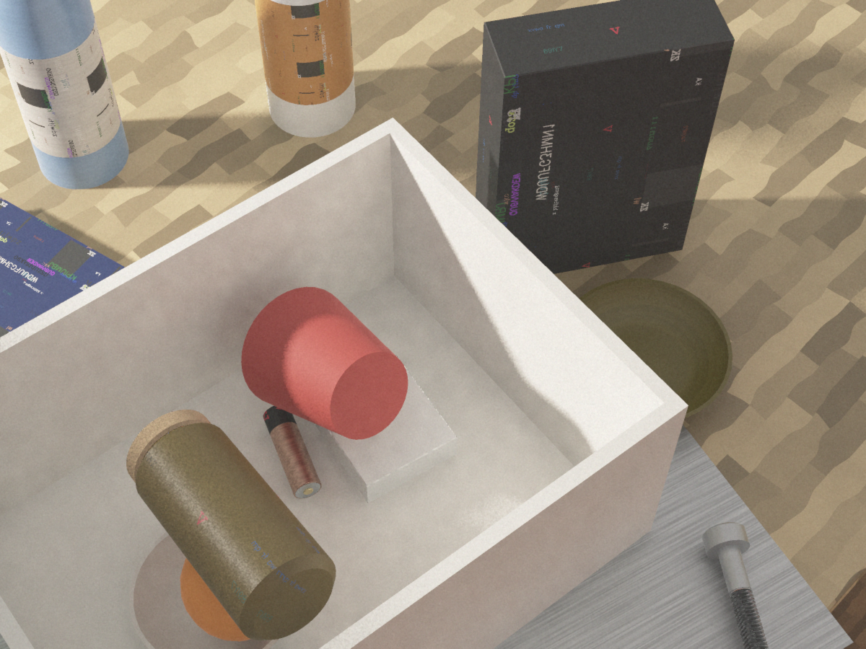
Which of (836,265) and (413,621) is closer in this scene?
(413,621)

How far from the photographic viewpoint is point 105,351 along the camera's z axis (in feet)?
3.05

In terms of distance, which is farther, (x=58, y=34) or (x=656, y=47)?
(x=58, y=34)

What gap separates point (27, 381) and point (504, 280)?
321 millimetres

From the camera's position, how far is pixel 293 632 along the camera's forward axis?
2.699ft

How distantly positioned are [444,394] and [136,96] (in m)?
0.41

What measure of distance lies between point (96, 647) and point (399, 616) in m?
0.27

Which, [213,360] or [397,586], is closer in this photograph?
[397,586]

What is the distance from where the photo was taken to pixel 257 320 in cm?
95.4

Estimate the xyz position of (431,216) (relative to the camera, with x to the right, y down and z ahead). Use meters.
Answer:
(-0.001, -0.077, 0.983)

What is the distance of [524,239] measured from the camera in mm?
1063

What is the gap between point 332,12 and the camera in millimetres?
1090

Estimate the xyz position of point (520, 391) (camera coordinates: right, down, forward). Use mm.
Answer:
(64, 50, 1017)

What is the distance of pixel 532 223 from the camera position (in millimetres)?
1049

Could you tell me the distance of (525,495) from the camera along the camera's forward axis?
0.99 metres

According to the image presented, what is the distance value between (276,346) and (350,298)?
15.7cm

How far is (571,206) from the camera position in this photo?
1.04m
